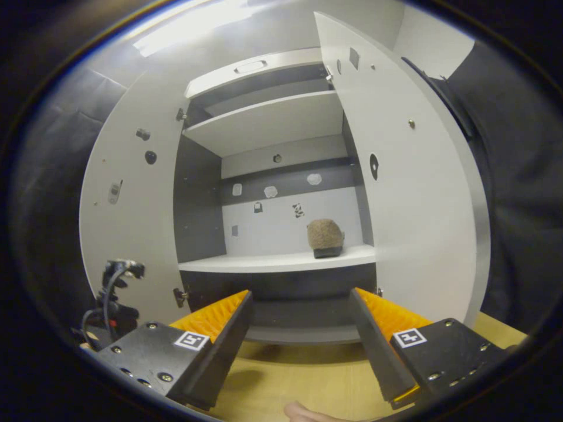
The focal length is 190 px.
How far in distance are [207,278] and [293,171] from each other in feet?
1.643

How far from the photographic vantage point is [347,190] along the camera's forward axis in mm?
594

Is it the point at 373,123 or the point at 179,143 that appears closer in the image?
the point at 373,123

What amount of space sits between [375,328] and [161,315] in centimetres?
45.3

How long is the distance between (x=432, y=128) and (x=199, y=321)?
20.1 centimetres

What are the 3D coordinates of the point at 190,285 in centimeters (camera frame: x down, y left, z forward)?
(23.0, 25.8, 43.8)

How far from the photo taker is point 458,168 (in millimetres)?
65

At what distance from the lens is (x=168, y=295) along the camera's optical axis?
1.153 ft

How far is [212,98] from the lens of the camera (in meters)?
0.524

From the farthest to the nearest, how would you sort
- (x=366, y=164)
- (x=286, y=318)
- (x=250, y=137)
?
(x=250, y=137)
(x=286, y=318)
(x=366, y=164)

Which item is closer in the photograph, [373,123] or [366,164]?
[373,123]

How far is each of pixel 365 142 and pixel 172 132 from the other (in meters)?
0.509

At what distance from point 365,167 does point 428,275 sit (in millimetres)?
230

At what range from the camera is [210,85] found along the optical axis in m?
0.469

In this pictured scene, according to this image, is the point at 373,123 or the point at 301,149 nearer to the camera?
the point at 373,123

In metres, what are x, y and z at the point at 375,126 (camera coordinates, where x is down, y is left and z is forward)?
(-0.121, -0.113, 0.190)

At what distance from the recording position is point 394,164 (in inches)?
6.34

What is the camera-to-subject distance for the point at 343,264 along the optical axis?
325mm

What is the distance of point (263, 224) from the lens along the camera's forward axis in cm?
66.5

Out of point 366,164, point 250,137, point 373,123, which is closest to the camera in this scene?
point 373,123

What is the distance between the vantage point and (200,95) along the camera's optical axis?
1.618 ft

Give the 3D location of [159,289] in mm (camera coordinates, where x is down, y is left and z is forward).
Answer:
(200, 289, 333)

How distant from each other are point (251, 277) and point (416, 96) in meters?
0.696
